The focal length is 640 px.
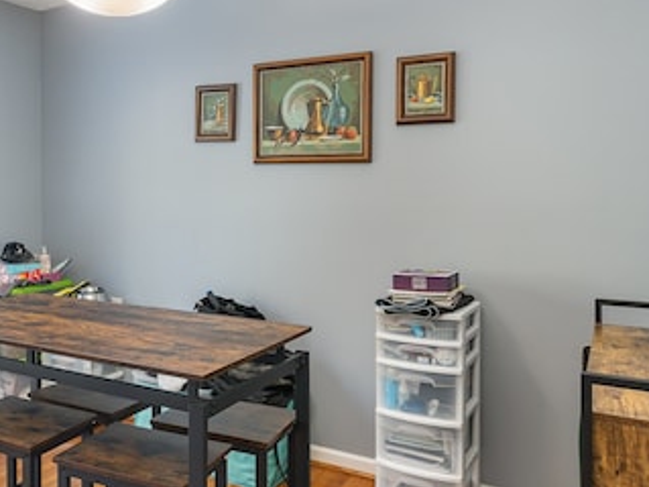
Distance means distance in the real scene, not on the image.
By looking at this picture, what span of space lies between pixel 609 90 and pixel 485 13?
58 centimetres

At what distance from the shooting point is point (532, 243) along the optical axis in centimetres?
279

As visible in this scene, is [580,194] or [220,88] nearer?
[580,194]

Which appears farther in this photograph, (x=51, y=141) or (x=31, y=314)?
(x=51, y=141)

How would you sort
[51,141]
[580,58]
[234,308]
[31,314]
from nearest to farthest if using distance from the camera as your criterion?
[31,314] → [580,58] → [234,308] → [51,141]

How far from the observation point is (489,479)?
2910mm

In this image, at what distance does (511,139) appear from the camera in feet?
9.16

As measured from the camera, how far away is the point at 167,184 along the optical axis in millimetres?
3479

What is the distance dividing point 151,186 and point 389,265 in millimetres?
1422

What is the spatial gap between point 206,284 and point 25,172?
4.72 ft

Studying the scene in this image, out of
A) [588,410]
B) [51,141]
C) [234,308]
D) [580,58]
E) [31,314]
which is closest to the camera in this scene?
[588,410]

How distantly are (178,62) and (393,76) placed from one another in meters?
1.22

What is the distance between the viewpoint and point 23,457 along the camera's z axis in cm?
172

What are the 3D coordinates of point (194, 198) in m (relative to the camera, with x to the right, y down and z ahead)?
(-0.72, -0.25, 3.41)

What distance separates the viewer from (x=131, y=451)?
1739 mm

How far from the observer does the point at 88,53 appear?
366cm

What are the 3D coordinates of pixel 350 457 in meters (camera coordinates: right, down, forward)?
(0.10, 1.00, 3.16)

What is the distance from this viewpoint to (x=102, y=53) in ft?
11.9

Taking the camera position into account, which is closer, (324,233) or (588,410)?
(588,410)

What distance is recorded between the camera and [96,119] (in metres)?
3.66

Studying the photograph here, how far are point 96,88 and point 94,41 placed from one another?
285mm

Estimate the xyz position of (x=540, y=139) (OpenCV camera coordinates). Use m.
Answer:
(0.84, -0.43, 2.75)

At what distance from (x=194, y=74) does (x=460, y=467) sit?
2257mm
